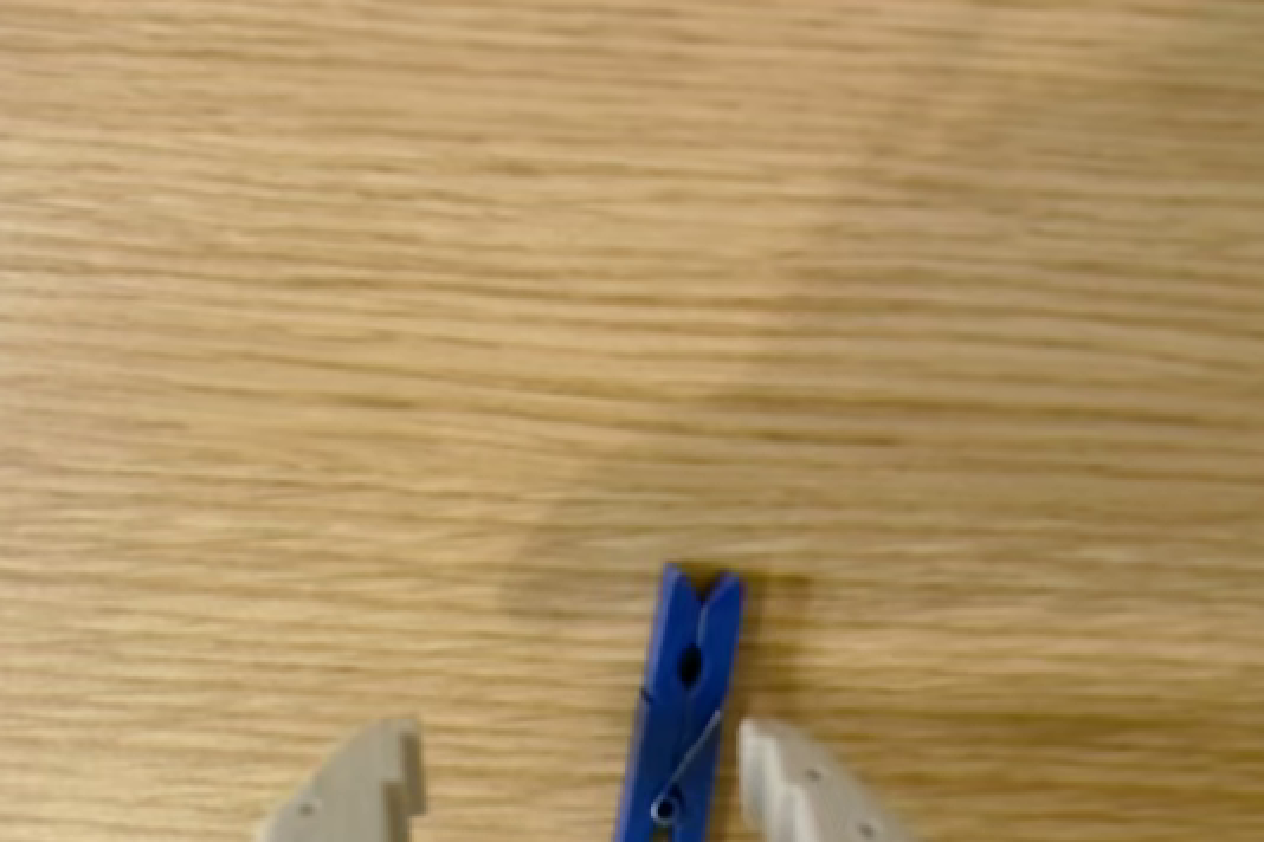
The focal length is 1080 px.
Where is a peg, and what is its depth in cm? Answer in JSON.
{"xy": [675, 739], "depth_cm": 12.5}
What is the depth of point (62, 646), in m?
0.132
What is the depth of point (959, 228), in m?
0.117
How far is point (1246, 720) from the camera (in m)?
0.128
